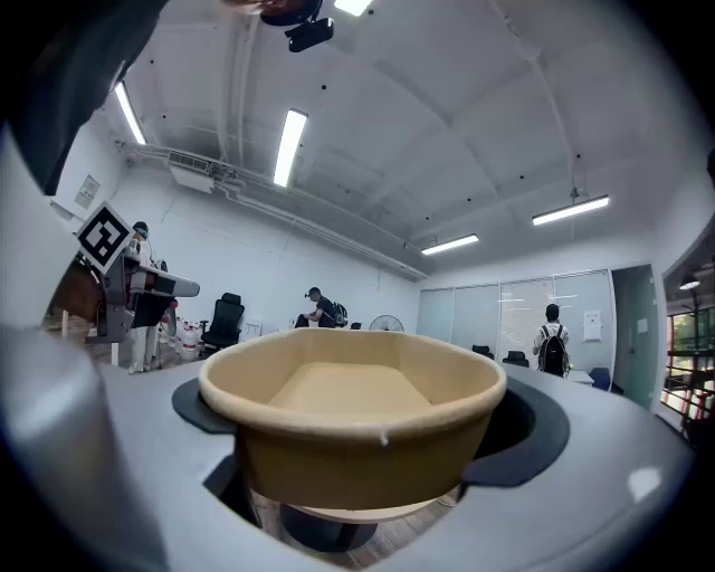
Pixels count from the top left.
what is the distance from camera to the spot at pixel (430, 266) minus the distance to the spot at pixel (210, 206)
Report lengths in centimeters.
230 cm

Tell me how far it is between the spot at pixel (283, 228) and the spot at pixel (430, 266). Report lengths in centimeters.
424 cm

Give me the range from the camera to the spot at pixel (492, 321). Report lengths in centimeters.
302 cm

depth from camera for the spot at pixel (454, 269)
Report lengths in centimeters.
423 cm

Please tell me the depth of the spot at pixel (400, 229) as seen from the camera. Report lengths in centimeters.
452 cm

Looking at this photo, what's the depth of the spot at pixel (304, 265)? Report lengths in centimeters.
354 cm

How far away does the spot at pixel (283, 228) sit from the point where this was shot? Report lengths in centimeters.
342 cm

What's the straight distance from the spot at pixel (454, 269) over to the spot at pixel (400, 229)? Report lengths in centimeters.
185 cm

